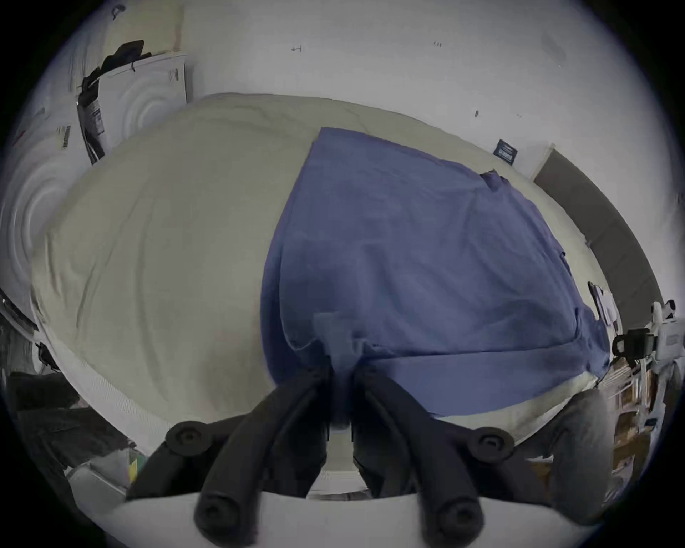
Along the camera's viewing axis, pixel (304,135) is 31.1 cm out.
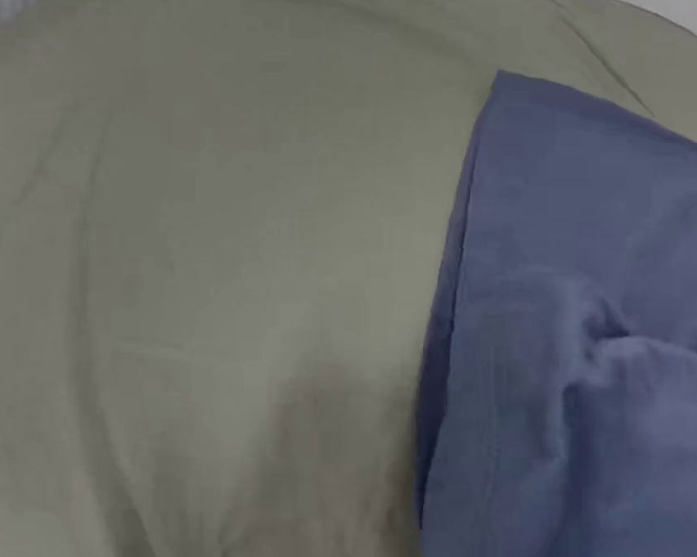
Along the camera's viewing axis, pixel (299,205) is 20.7 cm out.
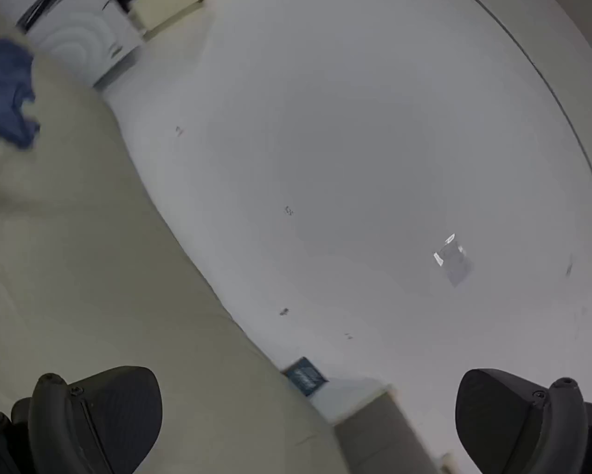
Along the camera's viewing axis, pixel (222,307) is 107.7 cm out.
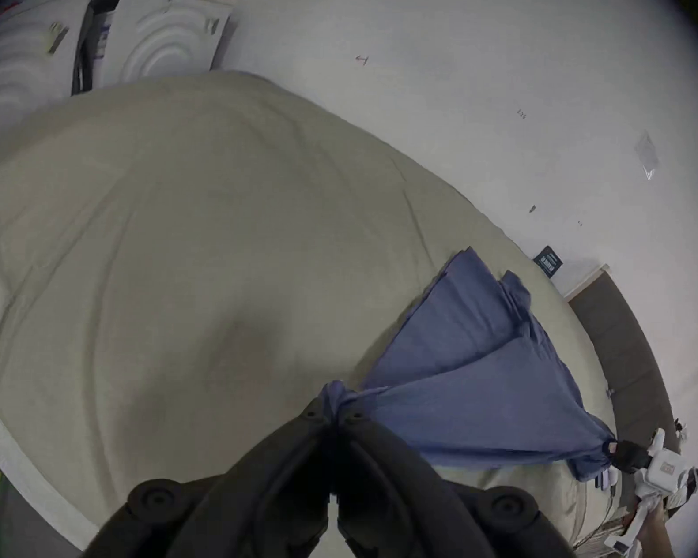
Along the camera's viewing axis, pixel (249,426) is 13.0 cm out.
